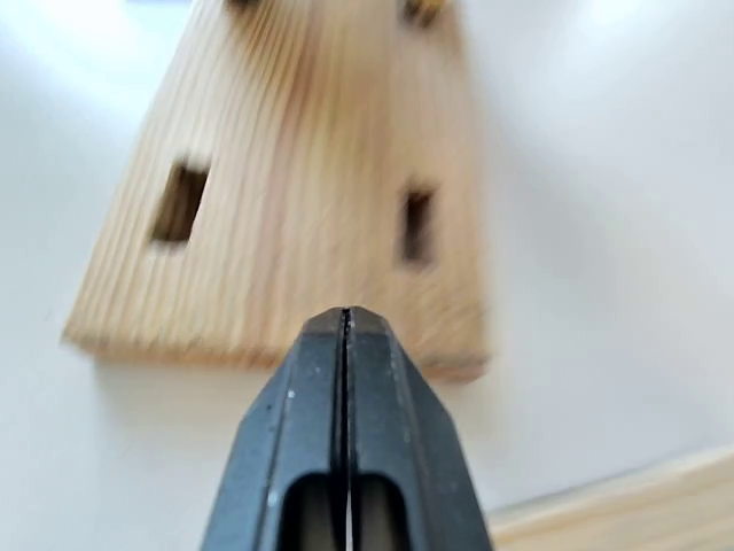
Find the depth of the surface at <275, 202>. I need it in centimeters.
about 12.1 cm
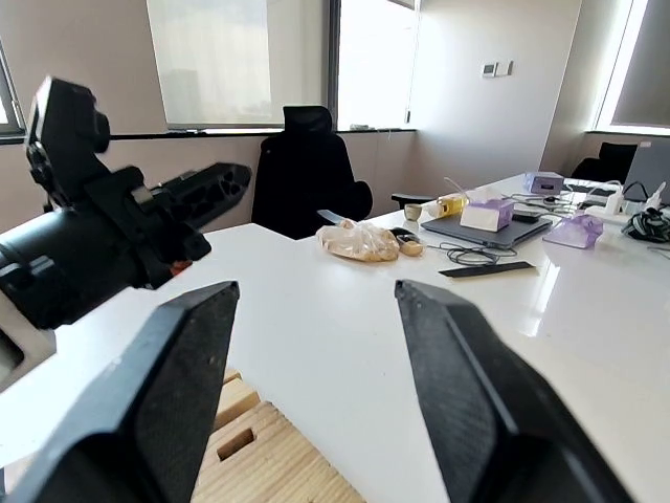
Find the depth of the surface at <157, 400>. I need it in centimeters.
about 6.0 cm
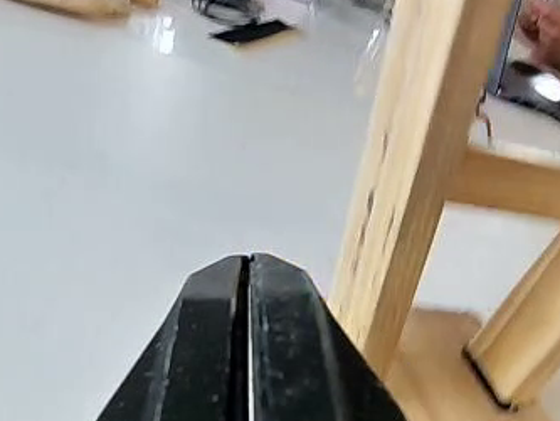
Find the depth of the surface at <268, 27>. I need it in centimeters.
about 77.2 cm
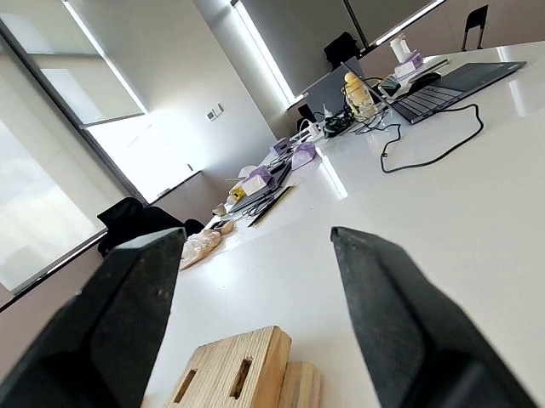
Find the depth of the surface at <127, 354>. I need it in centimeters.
about 6.5 cm
